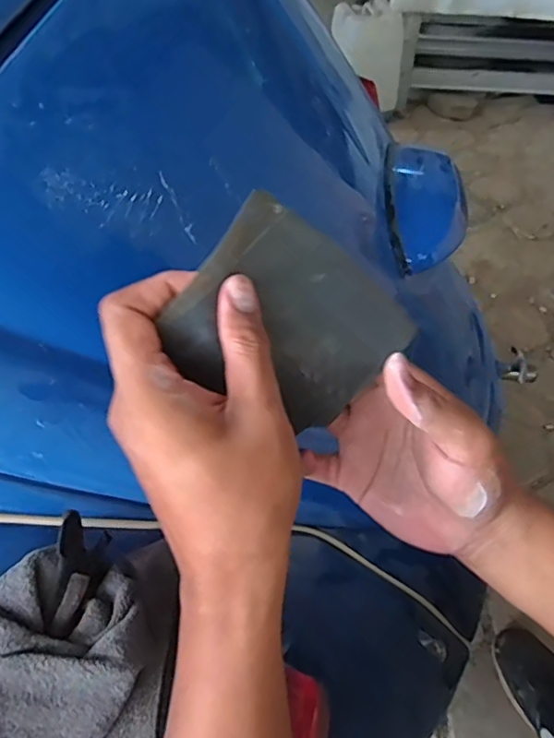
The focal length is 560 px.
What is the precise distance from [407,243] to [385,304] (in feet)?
0.908

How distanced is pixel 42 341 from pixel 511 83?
2648 mm

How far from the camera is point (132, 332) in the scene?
274 millimetres

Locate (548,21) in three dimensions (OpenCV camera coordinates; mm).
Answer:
(1018, -1301, 2101)

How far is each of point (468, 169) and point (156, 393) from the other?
209.8 cm

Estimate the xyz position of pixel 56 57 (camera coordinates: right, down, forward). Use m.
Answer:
(-0.139, -0.197, 0.355)

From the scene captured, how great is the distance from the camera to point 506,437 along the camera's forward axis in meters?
1.205

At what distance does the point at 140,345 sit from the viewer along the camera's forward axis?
10.66 inches

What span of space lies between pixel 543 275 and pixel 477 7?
3.796 feet

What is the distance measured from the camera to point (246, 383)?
281mm

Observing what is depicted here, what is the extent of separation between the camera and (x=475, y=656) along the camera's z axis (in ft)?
3.069

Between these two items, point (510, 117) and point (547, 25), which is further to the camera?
point (510, 117)

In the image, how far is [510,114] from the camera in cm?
238.8

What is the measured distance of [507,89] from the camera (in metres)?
2.418

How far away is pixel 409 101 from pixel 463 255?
1.036m

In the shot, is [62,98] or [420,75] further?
[420,75]

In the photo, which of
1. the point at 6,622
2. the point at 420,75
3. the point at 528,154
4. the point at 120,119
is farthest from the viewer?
the point at 420,75

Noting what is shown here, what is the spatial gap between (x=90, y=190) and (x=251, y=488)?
23.0 cm

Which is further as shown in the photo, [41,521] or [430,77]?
[430,77]

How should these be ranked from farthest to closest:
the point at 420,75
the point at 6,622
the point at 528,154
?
1. the point at 420,75
2. the point at 528,154
3. the point at 6,622

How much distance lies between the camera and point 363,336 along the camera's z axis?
0.346 m

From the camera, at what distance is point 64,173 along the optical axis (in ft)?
1.170

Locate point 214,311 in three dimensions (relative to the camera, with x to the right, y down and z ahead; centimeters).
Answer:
(-3.3, -3.1, 29.9)
